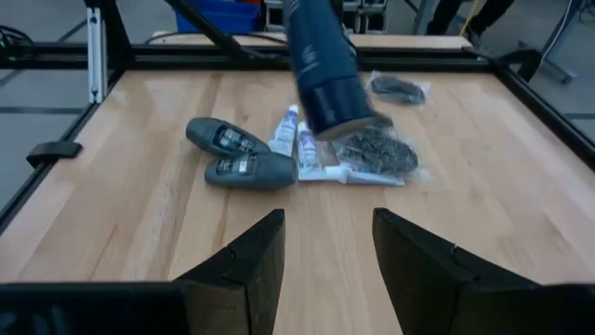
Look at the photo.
**What depth does the camera see the spot at pixel 31,129 at? I need it in cm. Digits only.**
165.0

**What depth does the camera see the spot at pixel 494,258 at? I need it in cm. Digits only.**
31.0

**What depth does the camera see the spot at pixel 475,123 at? I need it in cm. Digits only.**
47.9

**What depth does the camera see the spot at pixel 552,98 at? I need it in cm. Digits only.**
218.0

**What depth does the camera see the spot at pixel 384,236 at? I need it in cm. Digits only.**
9.3

**What depth does the camera see the spot at pixel 318,155 at? I need it in cm. Digits only.**
39.4

**how far away is the spot at pixel 397,153 from the camera in this shot
I need it in cm. Digits only.**
39.6

